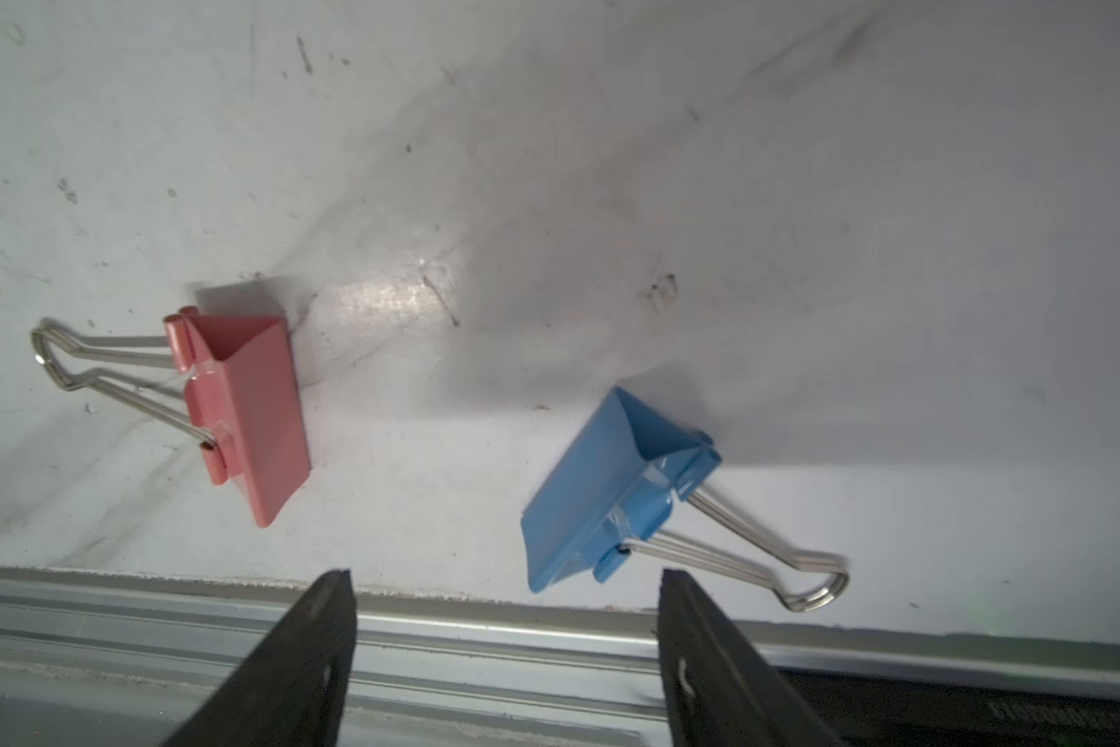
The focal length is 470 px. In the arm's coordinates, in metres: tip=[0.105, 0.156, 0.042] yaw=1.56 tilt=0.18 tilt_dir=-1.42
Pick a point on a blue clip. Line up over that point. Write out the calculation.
Blue clip: at (607, 490)
Where the gripper would land: (531, 481)
Error right in the image ≈ 0.018 m
Error up in the image ≈ 0.014 m
Image right, in the arm's axes = (cos(yaw), sin(yaw)) = (cos(1.56), sin(1.56)) = (0.011, 1.000)
Image up, in the arm's axes = (-sin(yaw), cos(yaw)) = (-1.000, 0.011)
Move = error right × image right + error up × image up = 0.018 × (0.011, 1.000) + 0.014 × (-1.000, 0.011) = (-0.014, 0.018) m
Goal = tip + move = (0.105, 0.156) + (-0.014, 0.018) = (0.091, 0.174) m
Distance to move = √((-0.014)² + 0.018²) = 0.023 m
Lined up already (within 0.02 m)? 0.023 ≥ 0.02, so no
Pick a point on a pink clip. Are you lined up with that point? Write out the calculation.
Pink clip: at (246, 404)
Where the gripper would land: (531, 481)
Error right in the image ≈ -0.064 m
Error up in the image ≈ 0.025 m
Image right, in the arm's axes = (cos(yaw), sin(yaw)) = (cos(1.56), sin(1.56)) = (0.011, 1.000)
Image up, in the arm's axes = (-sin(yaw), cos(yaw)) = (-1.000, 0.011)
Move = error right × image right + error up × image up = -0.064 × (0.011, 1.000) + 0.025 × (-1.000, 0.011) = (-0.026, -0.064) m
Goal = tip + move = (0.105, 0.156) + (-0.026, -0.064) = (0.079, 0.092) m
Distance to move = √((-0.026)² + (-0.064)²) = 0.069 m
Lined up (within 0.02 m)? 0.069 ≥ 0.02, so no
